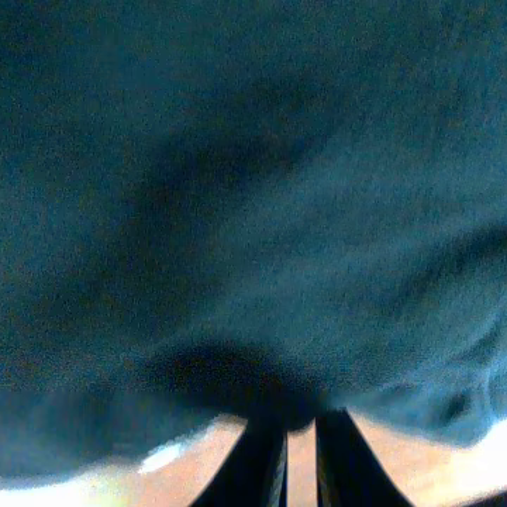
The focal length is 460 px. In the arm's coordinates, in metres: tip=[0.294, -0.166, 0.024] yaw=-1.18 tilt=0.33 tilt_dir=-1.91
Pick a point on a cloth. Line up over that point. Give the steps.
Cloth: at (283, 210)
Spot straight below the gripper: (275, 321)
Offset right in the picture ~ 0.004 m
Offset up in the picture ~ 0.028 m
Picture right, in the arm's axes = (cos(yaw), sin(yaw)) = (cos(-1.18), sin(-1.18)) = (0.381, -0.925)
Picture up, in the arm's axes = (-sin(yaw), cos(yaw)) = (0.925, 0.381)
Move = offset right * picture right + offset up * picture up = 0.004 * (0.381, -0.925) + 0.028 * (0.925, 0.381) = (0.027, 0.007) m
Target = tip + move = (0.294, -0.166) + (0.027, 0.007) = (0.321, -0.159) m
Distance to move = sqrt(0.027**2 + 0.007**2) = 0.028 m
Lined up before moving (within 0.02 m)? 0.028 >= 0.02, so no
